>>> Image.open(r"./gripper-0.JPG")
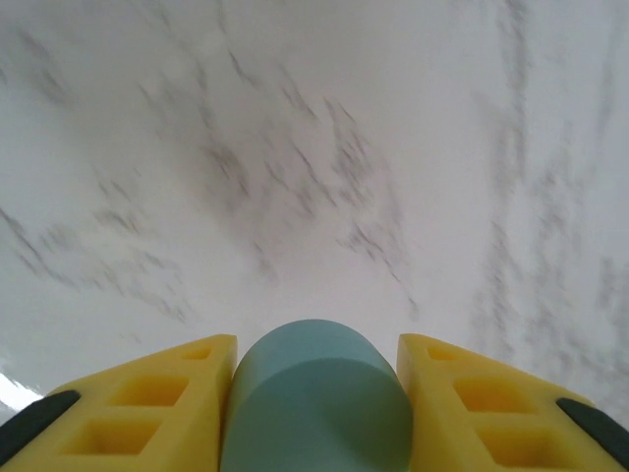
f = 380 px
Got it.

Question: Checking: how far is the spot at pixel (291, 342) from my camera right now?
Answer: About 79 mm.

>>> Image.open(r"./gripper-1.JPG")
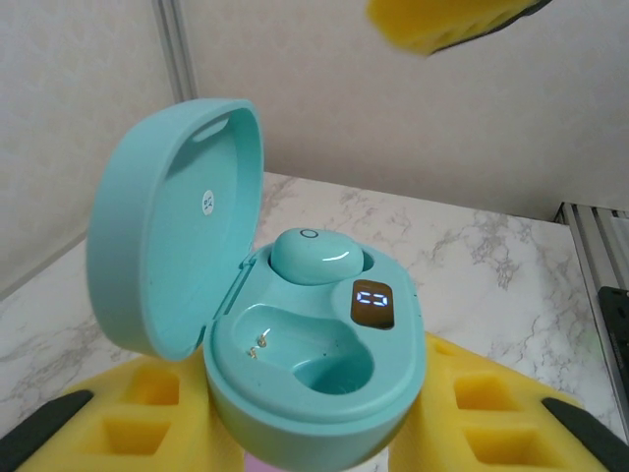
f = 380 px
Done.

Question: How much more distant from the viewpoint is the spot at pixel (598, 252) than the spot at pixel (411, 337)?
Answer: About 481 mm.

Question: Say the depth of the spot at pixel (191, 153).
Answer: About 70 mm.

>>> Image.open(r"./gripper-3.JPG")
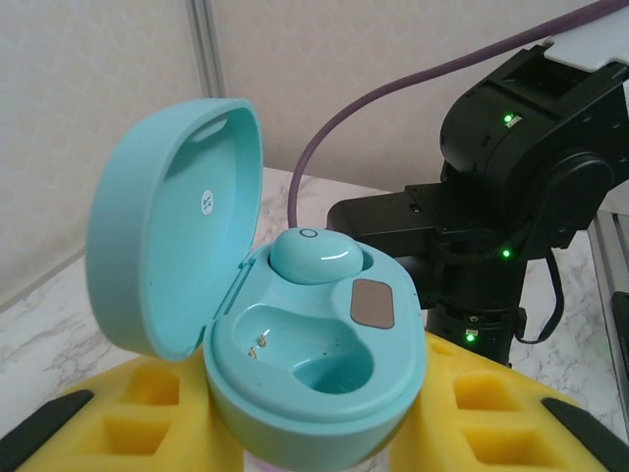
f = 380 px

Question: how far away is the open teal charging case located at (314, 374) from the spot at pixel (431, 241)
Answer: About 143 mm.

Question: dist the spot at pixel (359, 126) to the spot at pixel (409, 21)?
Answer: About 196 mm.

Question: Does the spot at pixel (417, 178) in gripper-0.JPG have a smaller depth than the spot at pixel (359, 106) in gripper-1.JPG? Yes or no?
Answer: Yes.

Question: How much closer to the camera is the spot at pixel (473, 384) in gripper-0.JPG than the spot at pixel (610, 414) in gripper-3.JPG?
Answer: 301 mm.

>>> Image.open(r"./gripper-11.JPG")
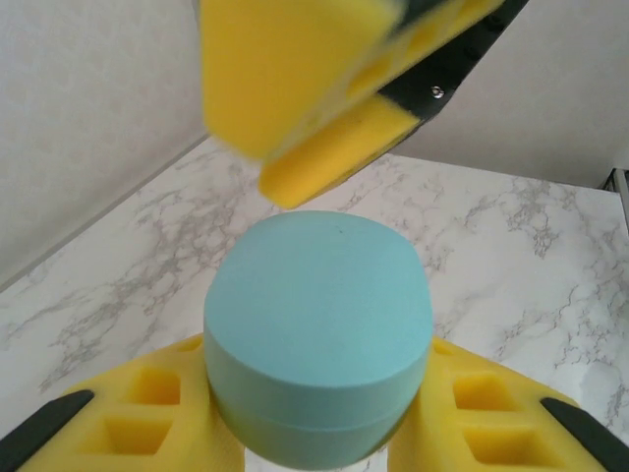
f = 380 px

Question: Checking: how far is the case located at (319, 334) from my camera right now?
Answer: About 58 mm.

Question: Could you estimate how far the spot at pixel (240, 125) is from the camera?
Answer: About 69 mm.

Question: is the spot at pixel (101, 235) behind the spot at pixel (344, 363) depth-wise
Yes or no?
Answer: Yes.

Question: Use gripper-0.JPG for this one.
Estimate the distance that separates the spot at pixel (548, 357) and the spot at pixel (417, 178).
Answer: About 243 mm.

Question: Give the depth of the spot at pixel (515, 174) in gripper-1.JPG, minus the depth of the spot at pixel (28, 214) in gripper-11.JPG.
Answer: 132 mm.

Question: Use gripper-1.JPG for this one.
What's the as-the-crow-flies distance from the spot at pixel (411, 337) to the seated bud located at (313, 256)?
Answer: About 26 mm.

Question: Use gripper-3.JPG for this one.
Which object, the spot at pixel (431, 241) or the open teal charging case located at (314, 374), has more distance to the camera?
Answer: The spot at pixel (431, 241).

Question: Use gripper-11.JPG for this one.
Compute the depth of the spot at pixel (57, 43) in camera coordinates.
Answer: About 499 mm.

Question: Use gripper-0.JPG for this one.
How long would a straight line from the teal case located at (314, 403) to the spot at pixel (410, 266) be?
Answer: About 149 mm.

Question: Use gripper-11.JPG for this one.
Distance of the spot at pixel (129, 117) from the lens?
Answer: About 631 mm.

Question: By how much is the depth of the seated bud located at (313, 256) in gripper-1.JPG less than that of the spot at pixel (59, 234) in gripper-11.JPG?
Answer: 487 mm.

